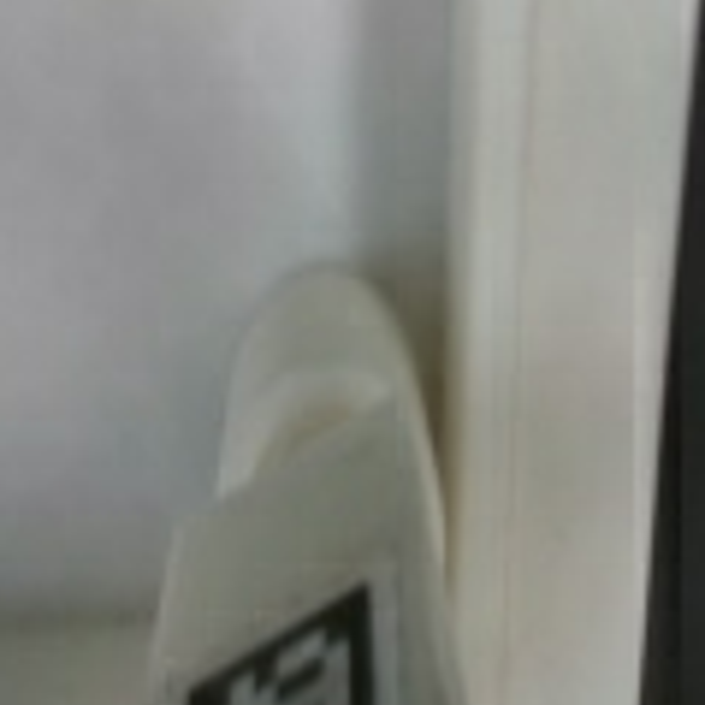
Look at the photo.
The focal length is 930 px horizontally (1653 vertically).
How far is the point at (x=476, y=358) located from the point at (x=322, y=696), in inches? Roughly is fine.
2 inches or so.
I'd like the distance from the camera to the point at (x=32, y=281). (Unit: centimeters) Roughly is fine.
Around 15 centimeters.
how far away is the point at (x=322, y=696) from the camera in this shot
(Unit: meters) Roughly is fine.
It's roughly 0.09 meters from the lens.
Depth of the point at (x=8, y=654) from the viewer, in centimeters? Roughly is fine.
It's 16 centimeters away.
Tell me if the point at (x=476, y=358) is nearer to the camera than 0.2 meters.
Yes
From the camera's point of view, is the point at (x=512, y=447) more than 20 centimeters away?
No
